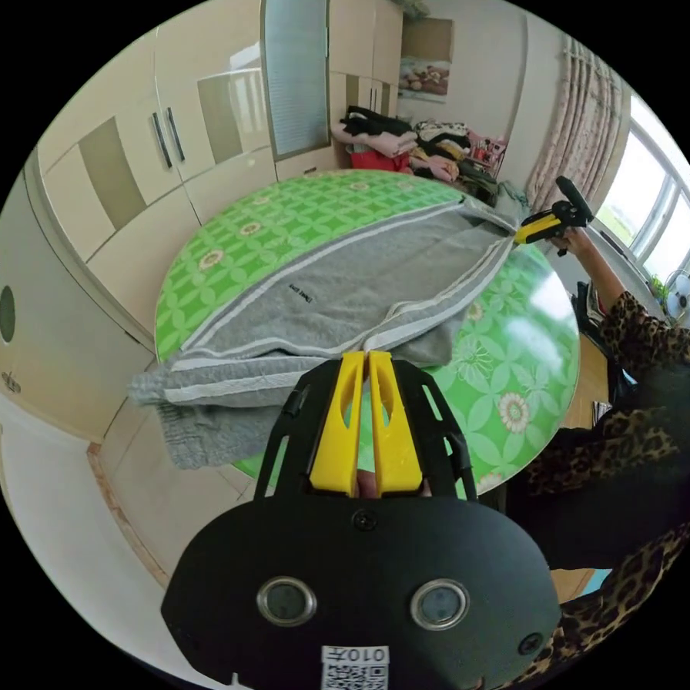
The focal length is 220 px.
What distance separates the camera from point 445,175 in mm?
1387

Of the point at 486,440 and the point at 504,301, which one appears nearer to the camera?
the point at 486,440

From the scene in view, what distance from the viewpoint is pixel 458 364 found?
351 millimetres

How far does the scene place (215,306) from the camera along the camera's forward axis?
42.1cm

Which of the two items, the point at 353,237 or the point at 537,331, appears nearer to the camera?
the point at 537,331

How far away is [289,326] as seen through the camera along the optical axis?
380 millimetres

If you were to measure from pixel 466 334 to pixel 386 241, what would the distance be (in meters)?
0.317

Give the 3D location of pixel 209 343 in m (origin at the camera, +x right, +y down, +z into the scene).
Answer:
(-0.252, -0.004, 0.358)

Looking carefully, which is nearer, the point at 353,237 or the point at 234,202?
the point at 353,237

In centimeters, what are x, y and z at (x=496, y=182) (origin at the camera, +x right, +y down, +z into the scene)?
(137.5, -154.5, 136.3)

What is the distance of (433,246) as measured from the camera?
1.721 feet

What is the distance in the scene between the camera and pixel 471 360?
35.5 centimetres

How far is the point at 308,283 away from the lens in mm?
440

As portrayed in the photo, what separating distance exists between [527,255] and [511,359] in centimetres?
49.7

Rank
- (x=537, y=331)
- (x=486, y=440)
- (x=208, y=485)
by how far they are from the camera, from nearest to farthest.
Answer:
(x=486, y=440), (x=537, y=331), (x=208, y=485)

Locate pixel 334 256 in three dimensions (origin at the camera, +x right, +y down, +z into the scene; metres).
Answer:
(-0.026, -0.211, 0.490)

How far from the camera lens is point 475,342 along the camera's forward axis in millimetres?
374

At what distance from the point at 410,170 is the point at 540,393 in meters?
1.795

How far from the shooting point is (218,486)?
97.3cm

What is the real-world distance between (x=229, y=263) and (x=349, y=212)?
0.393m

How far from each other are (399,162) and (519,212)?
3.792 ft

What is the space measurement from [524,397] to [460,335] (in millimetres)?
176

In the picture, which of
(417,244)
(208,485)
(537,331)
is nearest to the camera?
(537,331)
